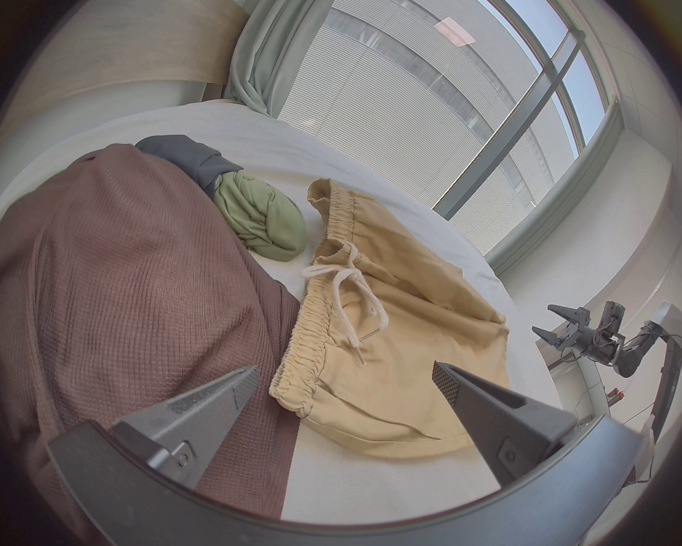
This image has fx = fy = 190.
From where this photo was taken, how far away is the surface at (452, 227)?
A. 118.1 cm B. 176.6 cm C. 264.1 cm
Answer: A
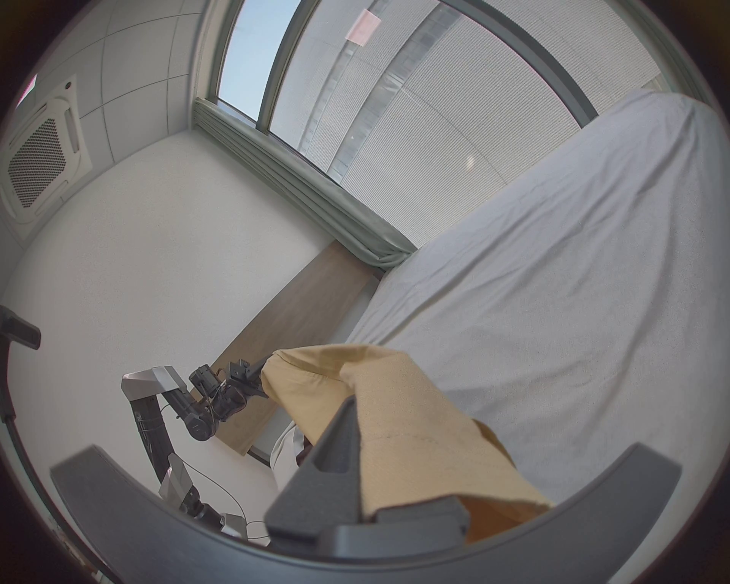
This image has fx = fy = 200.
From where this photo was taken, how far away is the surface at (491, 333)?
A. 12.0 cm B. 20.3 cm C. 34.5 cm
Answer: C
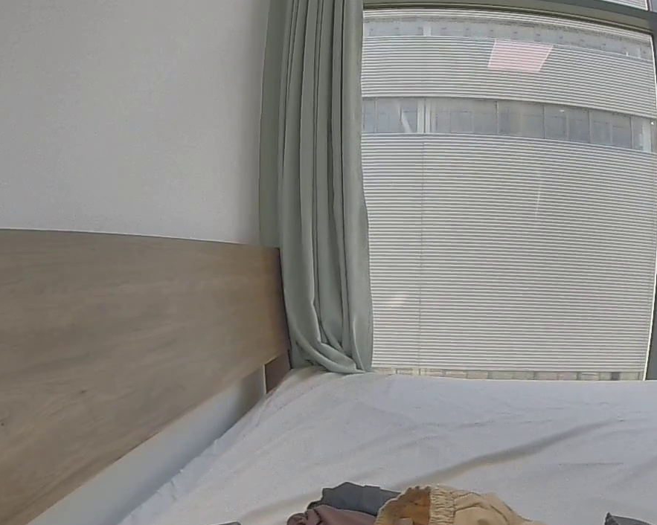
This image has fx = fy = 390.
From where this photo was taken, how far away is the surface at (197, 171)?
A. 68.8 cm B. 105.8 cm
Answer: B
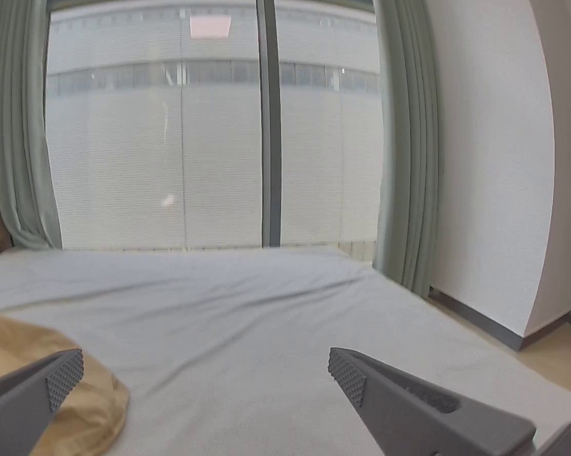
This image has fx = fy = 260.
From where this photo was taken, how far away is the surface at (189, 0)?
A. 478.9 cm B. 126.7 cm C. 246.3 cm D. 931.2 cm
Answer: B
